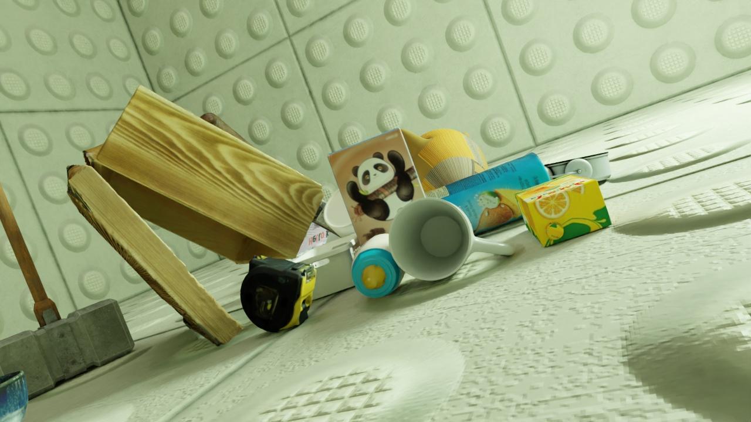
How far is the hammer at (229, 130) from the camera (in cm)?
78.0
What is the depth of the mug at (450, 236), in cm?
49.7
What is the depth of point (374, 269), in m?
0.491
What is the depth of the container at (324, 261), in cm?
66.7
